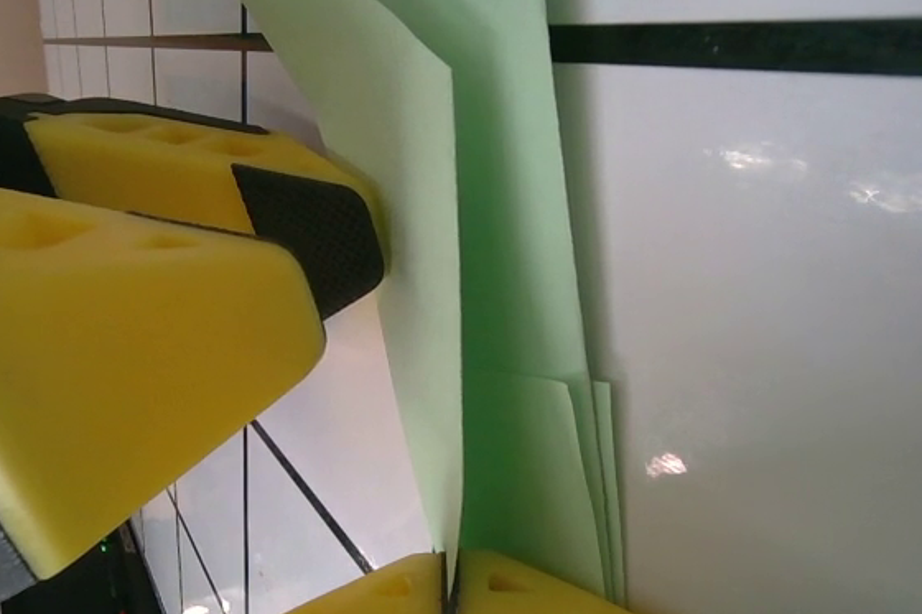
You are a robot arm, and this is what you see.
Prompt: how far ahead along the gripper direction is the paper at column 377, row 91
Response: About 3.4 centimetres

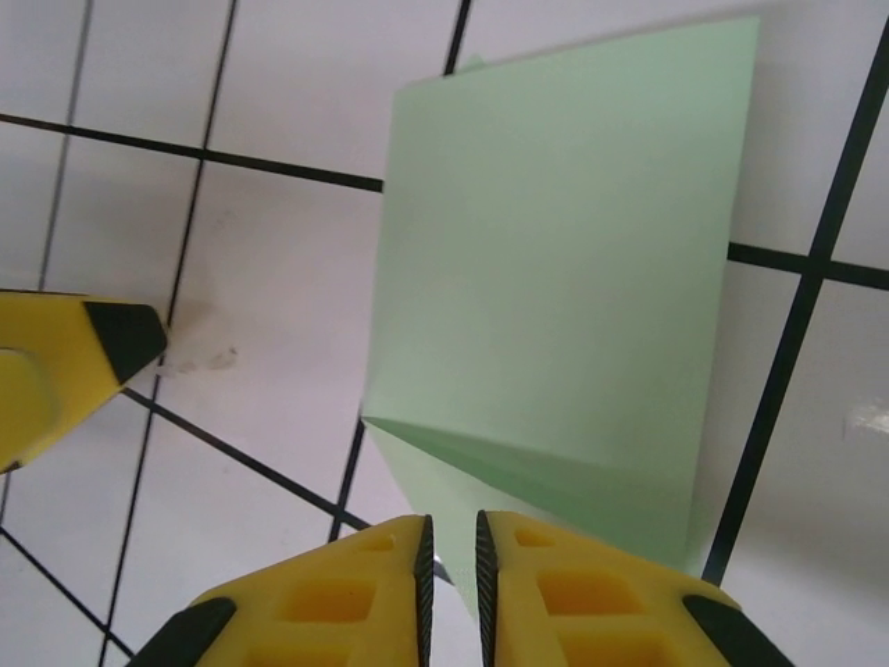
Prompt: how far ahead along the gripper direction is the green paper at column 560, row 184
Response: About 7.3 centimetres

